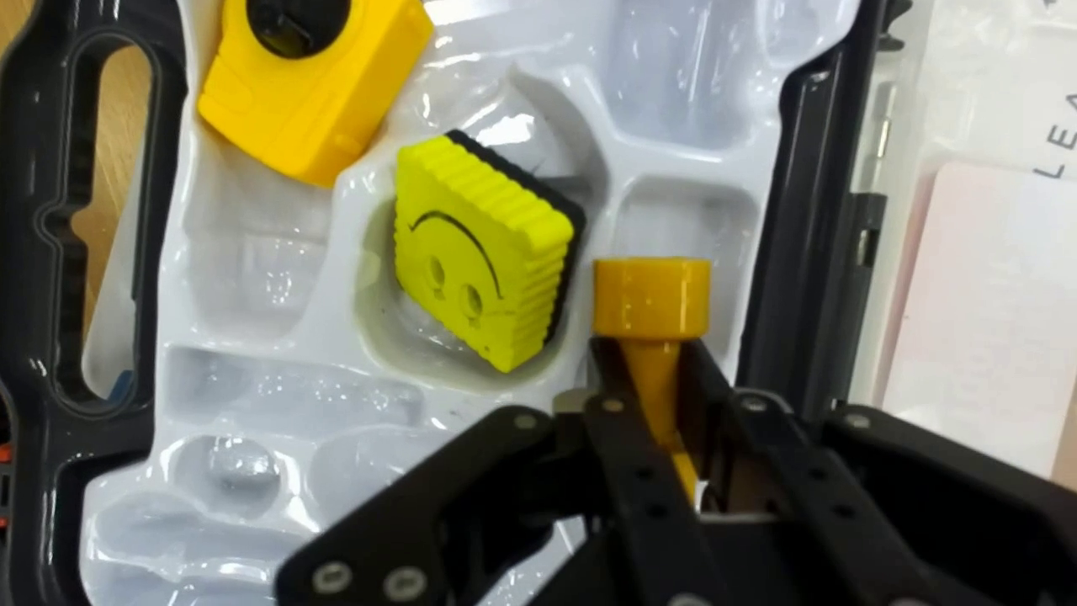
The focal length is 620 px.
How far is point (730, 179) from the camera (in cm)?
17.0
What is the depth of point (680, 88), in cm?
18.3
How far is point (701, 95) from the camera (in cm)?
18.1
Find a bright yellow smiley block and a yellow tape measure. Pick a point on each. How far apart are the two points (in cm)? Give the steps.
Bright yellow smiley block: pixel (479, 252), depth ≈ 15.3 cm
Yellow tape measure: pixel (311, 93), depth ≈ 16.3 cm
Offset in the image plane ≈ 6.2 cm
Depth offset = 16.3 - 15.3 = 1.0 cm
Distance = √(offset in the image plane² + depth offset²) = √(6.2² + 1.0²) = 6.3 cm
